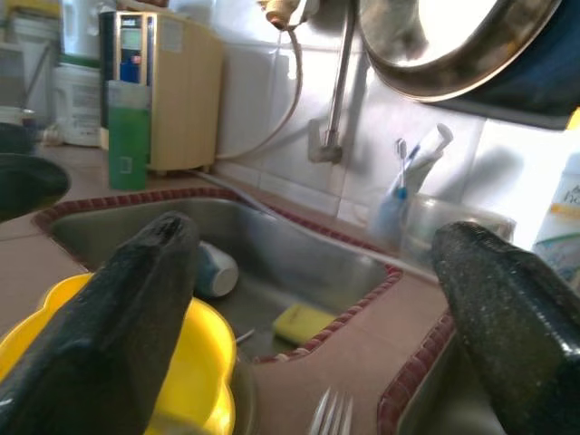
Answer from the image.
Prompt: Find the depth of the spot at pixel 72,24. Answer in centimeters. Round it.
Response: Relative to the camera, the spot at pixel 72,24 sits at a depth of 75 centimeters.

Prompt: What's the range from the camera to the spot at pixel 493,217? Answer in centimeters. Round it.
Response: The distance between the lens and the spot at pixel 493,217 is 44 centimeters.

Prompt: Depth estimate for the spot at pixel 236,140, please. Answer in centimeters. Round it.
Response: Seen from the camera, the spot at pixel 236,140 lies at a depth of 77 centimeters.

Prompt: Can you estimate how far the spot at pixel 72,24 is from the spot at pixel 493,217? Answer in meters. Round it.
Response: The 3D distance between the spot at pixel 493,217 and the spot at pixel 72,24 comes to 0.86 meters.

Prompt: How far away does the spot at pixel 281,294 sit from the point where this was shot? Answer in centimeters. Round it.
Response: Along the camera's viewing axis, the spot at pixel 281,294 is 63 centimeters out.

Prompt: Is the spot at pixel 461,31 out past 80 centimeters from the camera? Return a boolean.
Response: False

